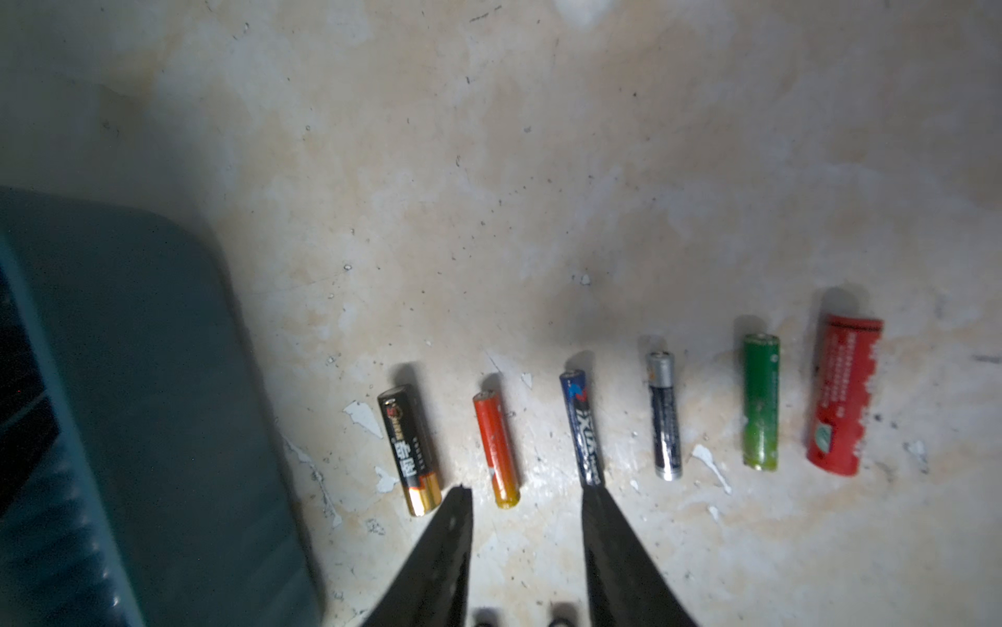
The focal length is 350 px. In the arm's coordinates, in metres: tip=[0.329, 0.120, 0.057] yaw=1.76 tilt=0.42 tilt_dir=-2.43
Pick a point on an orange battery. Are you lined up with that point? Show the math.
Orange battery: at (488, 399)
Spot straight below the gripper: (549, 430)
Offset right in the picture ≈ -0.023 m
Offset up in the picture ≈ 0.014 m
Picture right, in the arm's axes = (cos(yaw), sin(yaw)) = (cos(1.76), sin(1.76)) = (-0.188, 0.982)
Picture up, in the arm's axes = (-sin(yaw), cos(yaw)) = (-0.982, -0.188)
Move = offset right · picture right + offset up · picture up = -0.023 · (-0.188, 0.982) + 0.014 · (-0.982, -0.188) = (-0.009, -0.025) m
New position = tip + move = (0.329, 0.120) + (-0.009, -0.025) = (0.320, 0.095) m
Distance to move = √((-0.009)² + (-0.025)²) = 0.027 m
Lined up (within 0.02 m)? 0.027 ≥ 0.02, so no
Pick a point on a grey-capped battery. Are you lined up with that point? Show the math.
Grey-capped battery: at (659, 360)
Spot straight below the gripper: (549, 430)
Offset right in the picture ≈ 0.038 m
Offset up in the picture ≈ 0.031 m
Picture right, in the arm's axes = (cos(yaw), sin(yaw)) = (cos(1.76), sin(1.76)) = (-0.188, 0.982)
Picture up, in the arm's axes = (-sin(yaw), cos(yaw)) = (-0.982, -0.188)
Move = offset right · picture right + offset up · picture up = 0.038 · (-0.188, 0.982) + 0.031 · (-0.982, -0.188) = (-0.038, 0.031) m
New position = tip + move = (0.329, 0.120) + (-0.038, 0.031) = (0.291, 0.151) m
Distance to move = √((-0.038)² + 0.031²) = 0.049 m
Lined up (within 0.02 m)? 0.049 ≥ 0.02, so no
